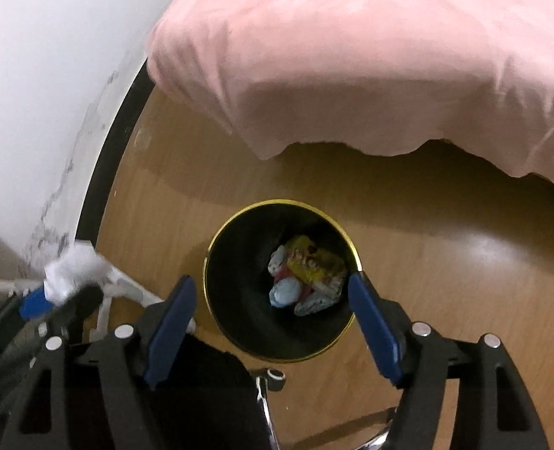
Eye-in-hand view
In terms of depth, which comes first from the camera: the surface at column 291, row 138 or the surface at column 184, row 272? the surface at column 291, row 138
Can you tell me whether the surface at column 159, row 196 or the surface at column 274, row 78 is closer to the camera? The surface at column 274, row 78 is the nearer one.
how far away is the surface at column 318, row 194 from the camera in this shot About 62.4 centimetres from the camera.
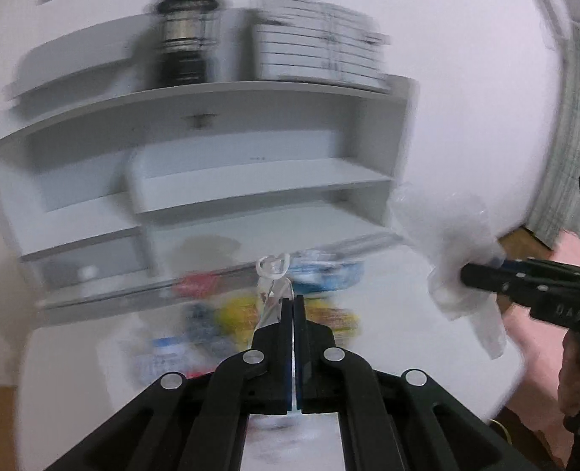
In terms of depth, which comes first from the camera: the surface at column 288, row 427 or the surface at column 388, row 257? the surface at column 288, row 427
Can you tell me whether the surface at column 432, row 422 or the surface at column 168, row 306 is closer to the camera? The surface at column 432, row 422 is the nearer one.
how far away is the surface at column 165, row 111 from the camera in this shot About 38.5 centimetres from the camera.
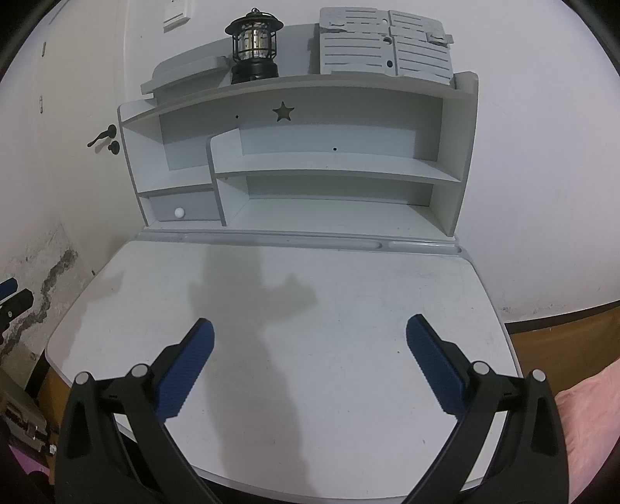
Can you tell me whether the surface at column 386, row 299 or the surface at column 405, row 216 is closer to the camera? The surface at column 386, row 299 is the nearer one.
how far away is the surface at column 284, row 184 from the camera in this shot About 57.4 centimetres from the camera.
